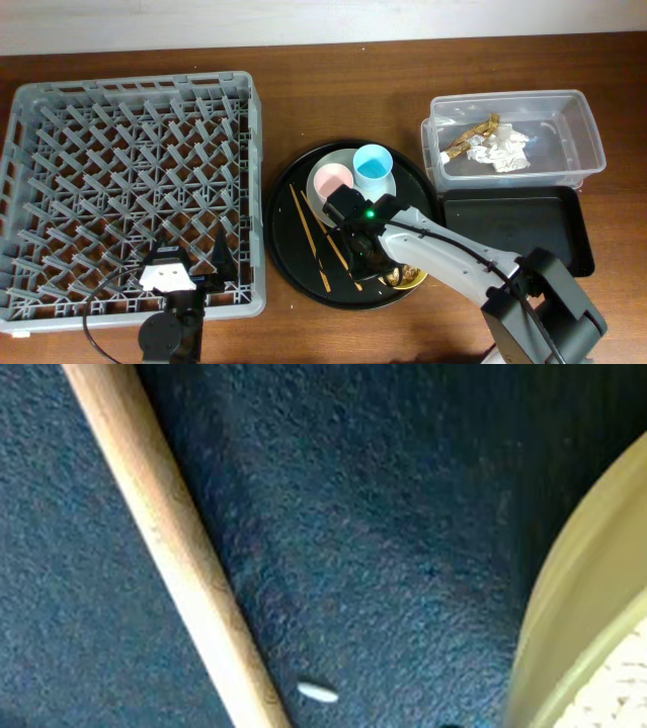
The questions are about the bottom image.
<question>From the camera's viewpoint, is point column 550, row 554 closer in than point column 598, row 602? Answer yes or no.</question>
<answer>no</answer>
<question>Between point column 413, row 712 and point column 385, row 415, which is further from where the shot was taken?</question>
<answer>Point column 413, row 712, it's more distant.</answer>
<question>How far from the camera would you say point column 554, row 463 is (mm)?</question>
<answer>The depth is 101mm.</answer>
<question>how far between point column 598, row 602 and point column 554, row 463
I need it in mm.</question>
<answer>I'd say 30mm.</answer>
<question>Judging from the image, how far is point column 385, row 415 from point column 260, row 621 (mm)?</question>
<answer>Approximately 40mm.</answer>
<question>Estimate how far from the lens point column 260, row 621 is. I need it in mm.</question>
<answer>The depth is 124mm.</answer>
<question>Please tell me the depth of point column 284, row 661 as seen from the camera. I need it in mm.</question>
<answer>127mm.</answer>
